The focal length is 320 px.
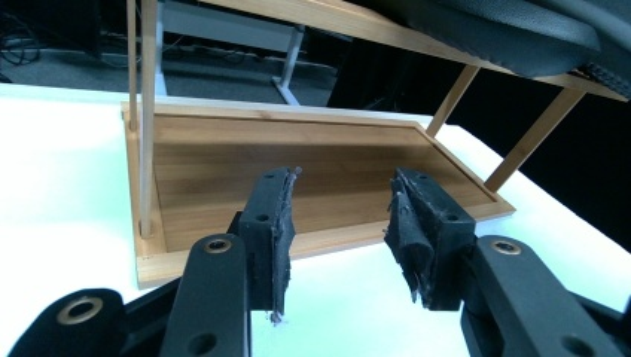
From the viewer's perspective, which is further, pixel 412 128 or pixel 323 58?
pixel 323 58

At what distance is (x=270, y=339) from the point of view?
0.214 metres

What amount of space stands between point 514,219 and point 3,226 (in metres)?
0.538

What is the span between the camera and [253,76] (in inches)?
83.25

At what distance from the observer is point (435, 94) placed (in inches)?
60.91

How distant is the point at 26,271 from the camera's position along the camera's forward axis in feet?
0.648

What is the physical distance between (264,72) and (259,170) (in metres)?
2.039

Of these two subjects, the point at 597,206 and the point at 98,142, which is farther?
the point at 597,206

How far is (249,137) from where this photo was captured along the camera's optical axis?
0.381m

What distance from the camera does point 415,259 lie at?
0.272 feet

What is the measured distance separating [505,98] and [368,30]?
1238mm

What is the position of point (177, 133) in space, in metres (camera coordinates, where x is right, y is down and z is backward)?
(-0.147, -0.049, -0.343)

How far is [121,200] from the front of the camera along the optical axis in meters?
0.261

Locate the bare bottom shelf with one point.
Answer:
(298, 161)

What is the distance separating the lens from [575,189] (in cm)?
99.3

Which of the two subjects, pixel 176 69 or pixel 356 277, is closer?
pixel 356 277

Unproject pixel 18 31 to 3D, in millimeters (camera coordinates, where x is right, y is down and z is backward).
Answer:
(-1413, -699, -1532)

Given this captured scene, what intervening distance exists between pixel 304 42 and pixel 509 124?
5.777ft
